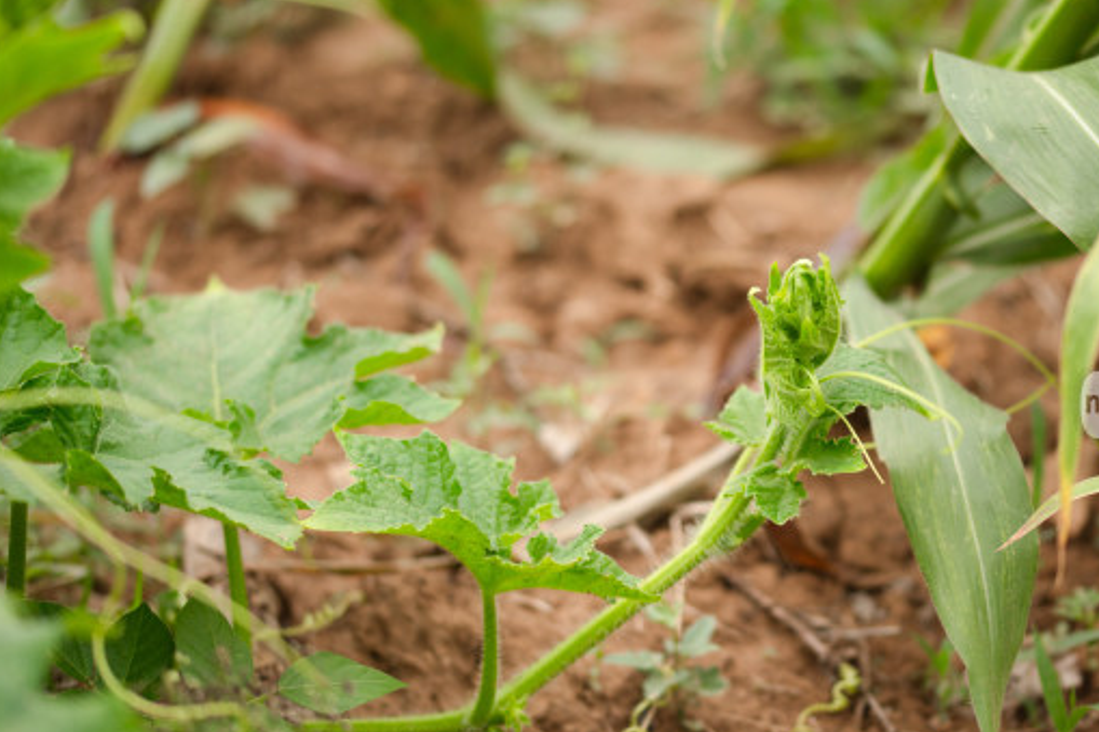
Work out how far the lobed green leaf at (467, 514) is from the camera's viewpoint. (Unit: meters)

0.651 m

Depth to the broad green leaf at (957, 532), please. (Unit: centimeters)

71.3 cm

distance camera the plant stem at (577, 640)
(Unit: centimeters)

69.2 cm

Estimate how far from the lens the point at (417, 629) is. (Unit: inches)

31.8 in

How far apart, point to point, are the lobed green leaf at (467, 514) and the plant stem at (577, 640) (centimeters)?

7.2 cm

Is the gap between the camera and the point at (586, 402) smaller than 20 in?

nope

